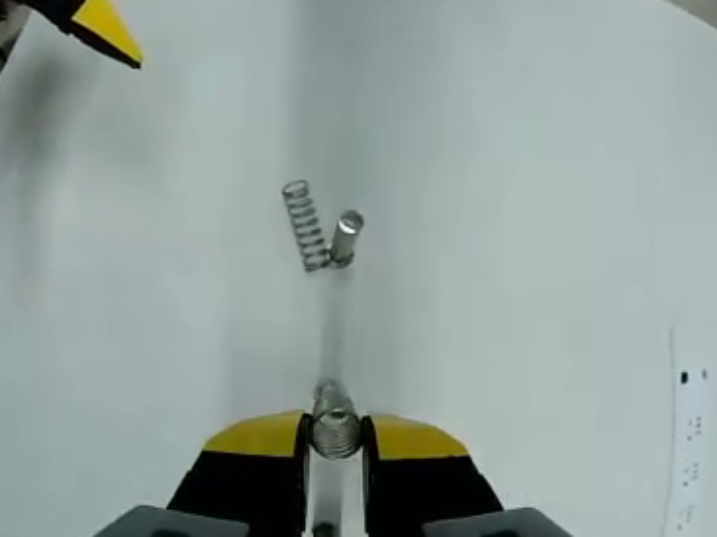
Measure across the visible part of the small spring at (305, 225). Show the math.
True span ≈ 5.2 cm
Opposite edges: (292, 184), (319, 268)
Span in pixels = √((319 − 292)² + (268 − 184)²) = 88 px
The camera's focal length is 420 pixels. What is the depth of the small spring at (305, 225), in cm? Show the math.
Depth = focal length × true span / span in pixels = 420 × 5.2 / 88 = 24.8 cm
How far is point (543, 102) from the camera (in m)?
0.287
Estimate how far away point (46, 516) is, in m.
0.173
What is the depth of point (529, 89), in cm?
29.0
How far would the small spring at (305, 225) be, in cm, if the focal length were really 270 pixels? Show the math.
Depth = focal length × true span / span in pixels = 270 × 5.2 / 88 = 16.0 cm
